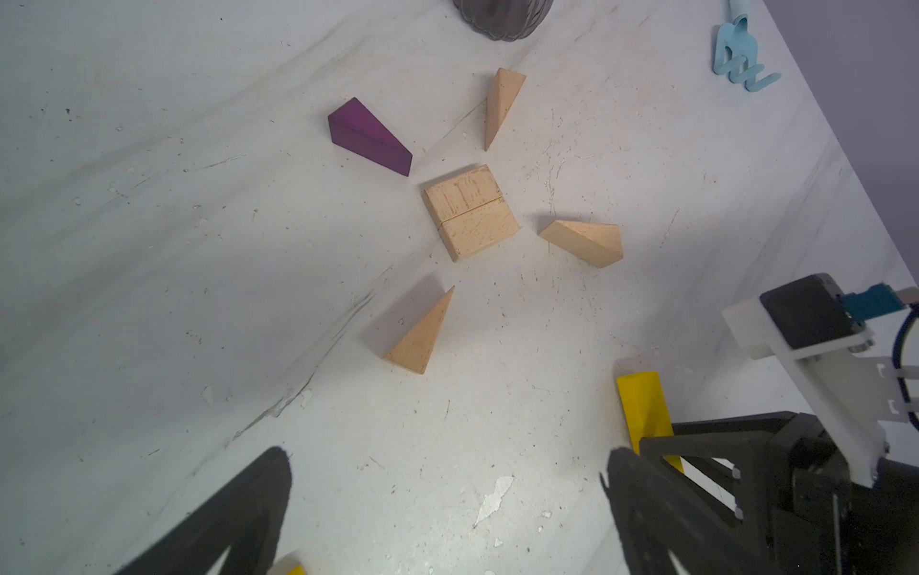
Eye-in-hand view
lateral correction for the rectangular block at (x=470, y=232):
0.014 meters right
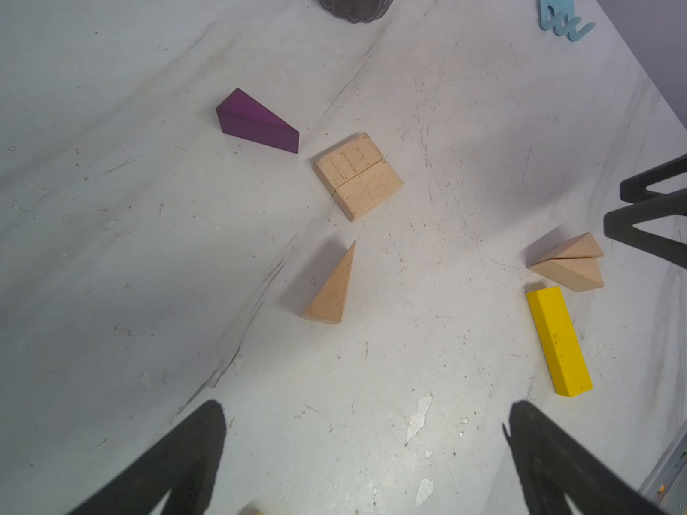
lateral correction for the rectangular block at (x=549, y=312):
0.167 meters right
